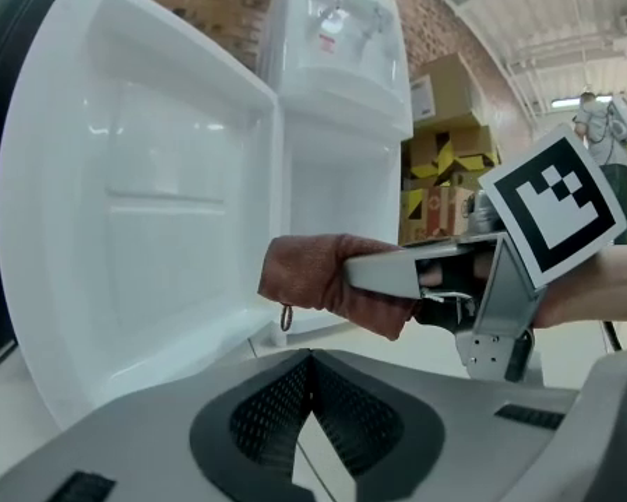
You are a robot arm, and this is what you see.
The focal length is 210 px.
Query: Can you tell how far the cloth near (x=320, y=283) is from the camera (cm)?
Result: about 17.8 cm
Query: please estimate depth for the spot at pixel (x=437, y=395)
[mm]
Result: about 58 mm
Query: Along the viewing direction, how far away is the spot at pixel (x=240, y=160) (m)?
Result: about 0.268 m
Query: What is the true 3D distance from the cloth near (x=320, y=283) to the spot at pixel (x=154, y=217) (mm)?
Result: about 166 mm
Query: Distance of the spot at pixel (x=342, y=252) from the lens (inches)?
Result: about 6.9 in
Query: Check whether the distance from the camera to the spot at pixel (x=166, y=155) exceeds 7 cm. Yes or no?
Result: yes
